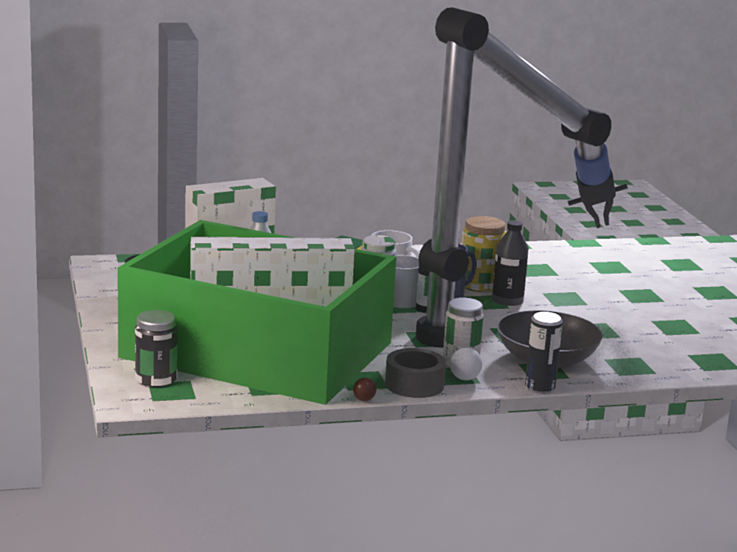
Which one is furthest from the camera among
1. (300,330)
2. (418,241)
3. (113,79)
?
(418,241)

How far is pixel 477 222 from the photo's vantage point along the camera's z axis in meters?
3.031

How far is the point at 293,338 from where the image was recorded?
2.502 m

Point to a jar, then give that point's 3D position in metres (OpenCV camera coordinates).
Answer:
(463, 326), at (0.167, 0.090, 2.646)

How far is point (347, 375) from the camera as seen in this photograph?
2592 mm

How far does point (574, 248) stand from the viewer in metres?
3.337

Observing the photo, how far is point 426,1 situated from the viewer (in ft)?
17.293

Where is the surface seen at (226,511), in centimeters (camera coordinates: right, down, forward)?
(-36.5, 60.5, 386.0)

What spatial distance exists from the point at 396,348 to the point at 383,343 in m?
0.032

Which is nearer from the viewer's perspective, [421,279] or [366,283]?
[366,283]

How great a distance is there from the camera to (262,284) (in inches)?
104.70

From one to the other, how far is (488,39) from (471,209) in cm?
299.5

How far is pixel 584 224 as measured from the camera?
430.1 centimetres

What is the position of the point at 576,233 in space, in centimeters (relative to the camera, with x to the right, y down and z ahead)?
(58.4, -11.9, 422.0)

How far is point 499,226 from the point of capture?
3.016 m

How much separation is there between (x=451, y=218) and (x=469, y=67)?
0.903ft

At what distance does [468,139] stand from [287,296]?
291.5 centimetres

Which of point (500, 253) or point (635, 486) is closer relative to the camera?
point (500, 253)

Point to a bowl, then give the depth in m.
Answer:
[572,340], 2.791 m
